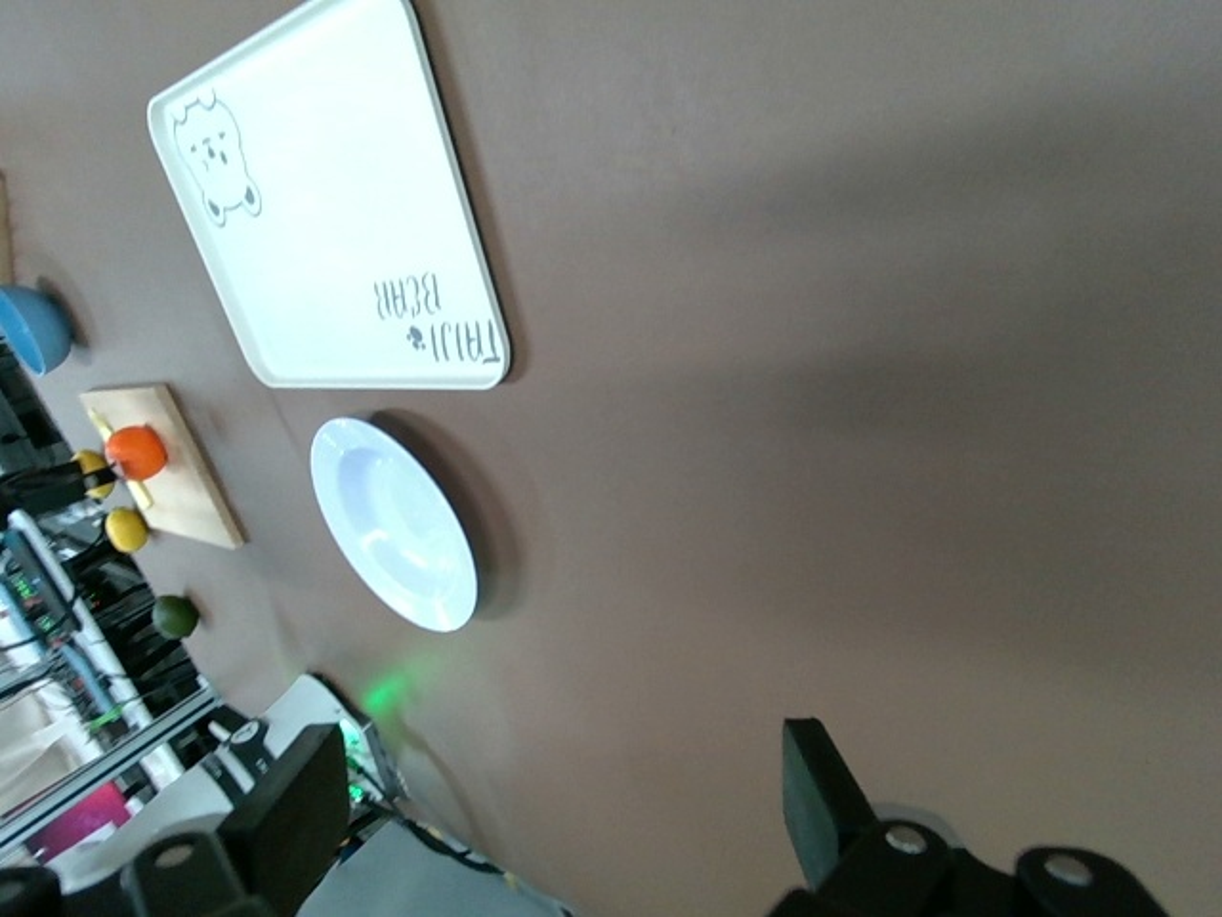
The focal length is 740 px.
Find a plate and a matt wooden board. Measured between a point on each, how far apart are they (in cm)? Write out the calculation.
Plate: at (388, 514), depth ~ 71.4 cm
Matt wooden board: at (188, 507), depth ~ 105.9 cm
Difference in the image plane ~ 39.7 cm
Depth difference = 105.9 - 71.4 = 34.5 cm
Distance = sqrt(difference in the image plane**2 + depth difference**2) = sqrt(39.7**2 + 34.5**2) = 52.6 cm
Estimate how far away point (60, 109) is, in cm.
77.8
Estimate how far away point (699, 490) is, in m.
0.47
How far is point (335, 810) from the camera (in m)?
0.14
